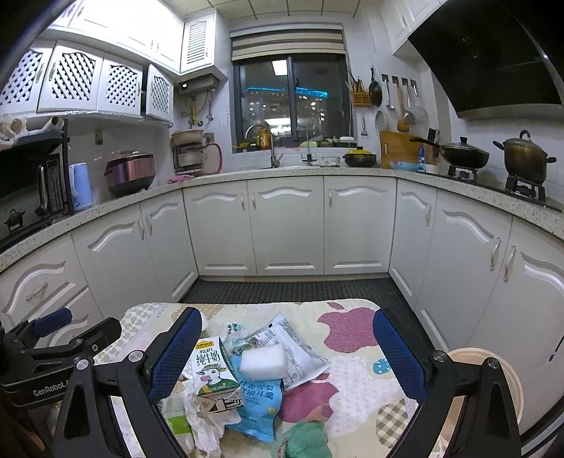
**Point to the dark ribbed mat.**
<293, 291>

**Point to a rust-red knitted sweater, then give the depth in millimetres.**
I can't spot any rust-red knitted sweater.

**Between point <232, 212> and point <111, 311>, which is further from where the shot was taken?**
Point <232, 212> is the farther one.

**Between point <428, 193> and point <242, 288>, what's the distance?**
Around 1267 millimeters, point to point.

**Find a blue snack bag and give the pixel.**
<256, 405>

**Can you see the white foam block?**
Yes.

